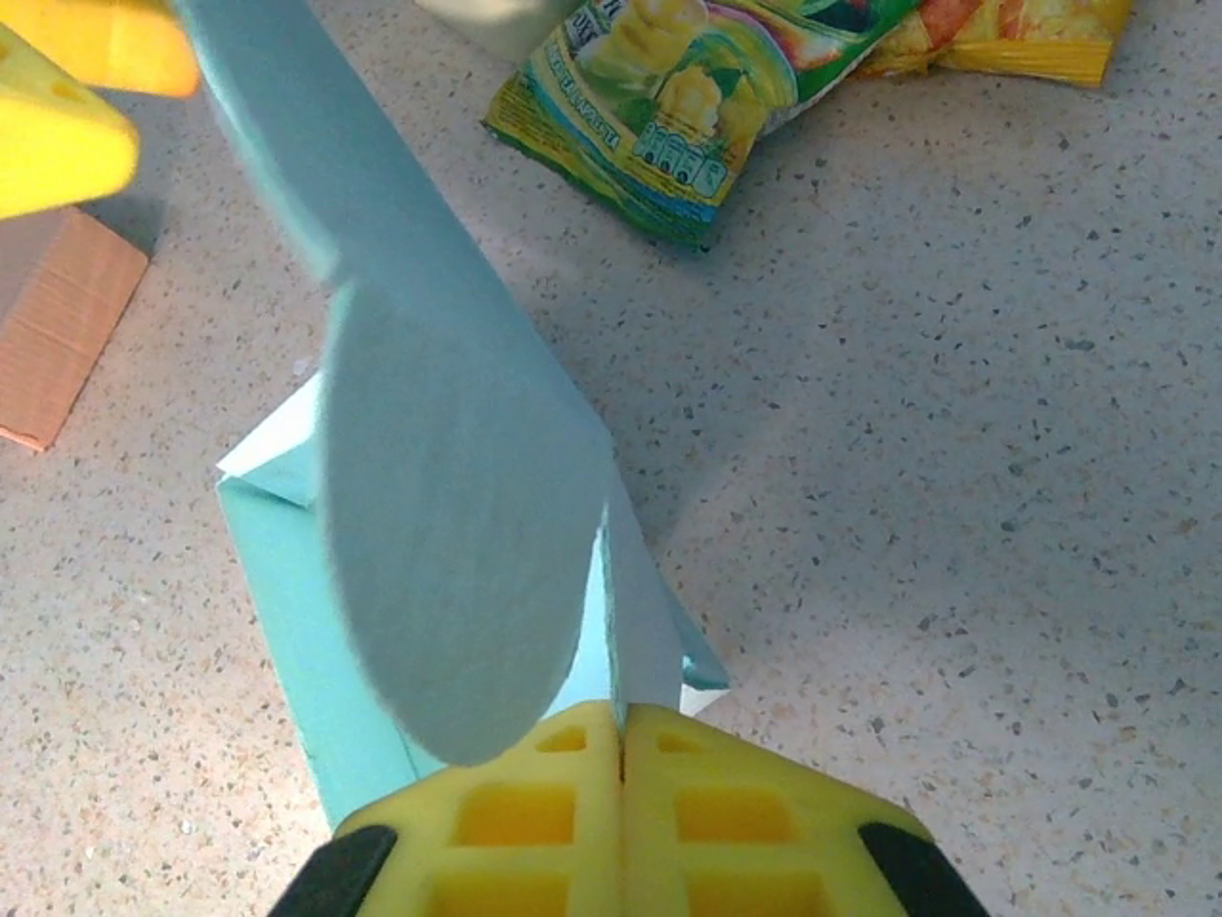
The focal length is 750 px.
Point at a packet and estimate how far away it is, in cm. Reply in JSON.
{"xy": [1054, 39], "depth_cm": 22.3}
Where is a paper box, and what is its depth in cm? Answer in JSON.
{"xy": [69, 276], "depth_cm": 32.9}
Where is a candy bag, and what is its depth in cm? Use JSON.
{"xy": [642, 100], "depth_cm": 26.3}
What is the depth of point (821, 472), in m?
0.234
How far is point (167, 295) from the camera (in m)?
0.348
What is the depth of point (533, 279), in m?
0.290
